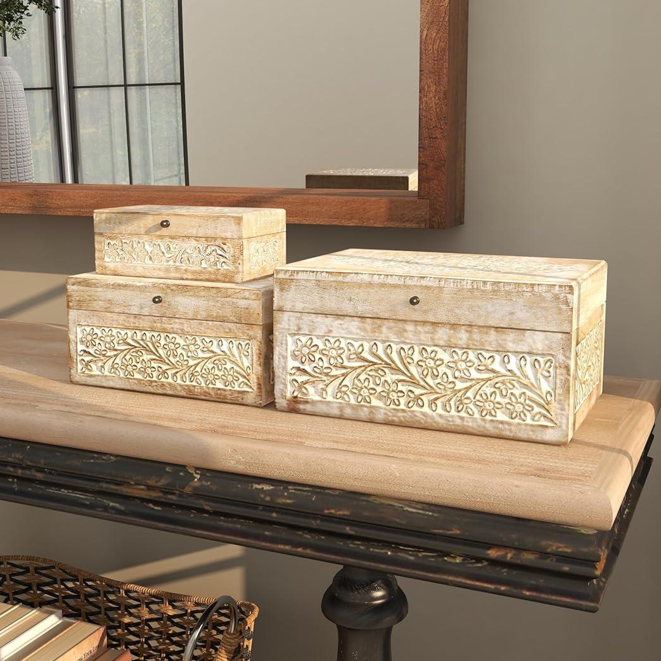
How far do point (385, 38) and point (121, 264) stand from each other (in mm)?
400

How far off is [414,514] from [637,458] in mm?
205

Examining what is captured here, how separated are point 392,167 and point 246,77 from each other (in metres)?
0.21

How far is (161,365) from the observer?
2.84ft

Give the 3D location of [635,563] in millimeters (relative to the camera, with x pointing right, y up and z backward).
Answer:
(354, -269, -1043)

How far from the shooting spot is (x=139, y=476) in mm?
782

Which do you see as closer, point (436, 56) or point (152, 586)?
point (436, 56)

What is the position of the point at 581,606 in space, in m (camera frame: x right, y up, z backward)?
(0.18, -0.20, -0.64)

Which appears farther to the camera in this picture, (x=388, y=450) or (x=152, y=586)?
(x=152, y=586)

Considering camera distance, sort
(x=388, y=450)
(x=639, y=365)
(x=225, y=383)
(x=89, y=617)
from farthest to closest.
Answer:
(x=89, y=617) > (x=639, y=365) > (x=225, y=383) > (x=388, y=450)

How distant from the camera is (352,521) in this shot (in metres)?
0.71

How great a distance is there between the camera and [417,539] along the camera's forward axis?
692 mm

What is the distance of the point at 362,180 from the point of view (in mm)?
1058

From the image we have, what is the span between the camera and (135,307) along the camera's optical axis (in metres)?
0.87

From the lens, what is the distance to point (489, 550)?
666 millimetres

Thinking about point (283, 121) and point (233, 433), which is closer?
point (233, 433)

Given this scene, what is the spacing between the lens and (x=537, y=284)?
696 mm

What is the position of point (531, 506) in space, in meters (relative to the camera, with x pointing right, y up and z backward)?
(0.14, -0.13, -0.64)

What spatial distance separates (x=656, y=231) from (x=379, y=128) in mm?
333

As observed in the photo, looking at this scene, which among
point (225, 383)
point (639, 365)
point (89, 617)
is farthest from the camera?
point (89, 617)

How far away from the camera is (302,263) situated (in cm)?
80

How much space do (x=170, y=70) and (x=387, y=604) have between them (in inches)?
27.1

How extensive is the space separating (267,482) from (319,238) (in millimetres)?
458
